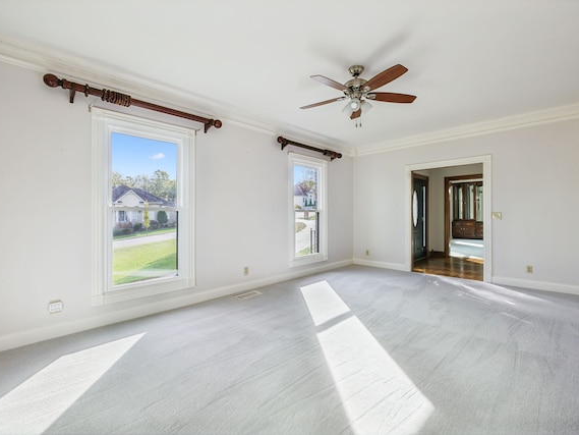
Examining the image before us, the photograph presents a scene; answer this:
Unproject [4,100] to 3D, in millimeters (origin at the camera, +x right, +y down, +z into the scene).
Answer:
(-2425, -998, 2444)

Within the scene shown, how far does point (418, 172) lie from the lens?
22.2 ft

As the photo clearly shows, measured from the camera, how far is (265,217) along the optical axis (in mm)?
4458

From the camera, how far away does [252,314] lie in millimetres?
3221

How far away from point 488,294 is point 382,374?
2.77m

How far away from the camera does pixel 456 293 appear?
3.91 metres

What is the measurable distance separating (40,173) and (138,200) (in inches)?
33.9

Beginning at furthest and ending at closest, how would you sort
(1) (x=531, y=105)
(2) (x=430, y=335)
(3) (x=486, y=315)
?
(1) (x=531, y=105)
(3) (x=486, y=315)
(2) (x=430, y=335)

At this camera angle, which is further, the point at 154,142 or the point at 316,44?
the point at 154,142

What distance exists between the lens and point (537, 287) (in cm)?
406

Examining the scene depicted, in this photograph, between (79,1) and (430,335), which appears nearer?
(79,1)

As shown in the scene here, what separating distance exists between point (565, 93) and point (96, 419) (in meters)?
5.49

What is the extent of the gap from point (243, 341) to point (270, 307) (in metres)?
0.92

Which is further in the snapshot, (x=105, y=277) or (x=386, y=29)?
(x=105, y=277)

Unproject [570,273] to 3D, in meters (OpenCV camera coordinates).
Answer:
(3.92, 0.78, 3.83)

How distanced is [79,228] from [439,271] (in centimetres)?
565

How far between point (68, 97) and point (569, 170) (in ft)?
20.2

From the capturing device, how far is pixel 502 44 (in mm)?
2372

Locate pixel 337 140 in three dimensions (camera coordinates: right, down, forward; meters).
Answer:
(0.94, -1.52, 5.48)

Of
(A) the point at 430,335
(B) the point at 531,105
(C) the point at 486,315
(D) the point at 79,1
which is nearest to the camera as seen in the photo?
(D) the point at 79,1

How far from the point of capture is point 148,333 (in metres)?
2.73

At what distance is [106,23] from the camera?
2204mm

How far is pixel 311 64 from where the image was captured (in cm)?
273
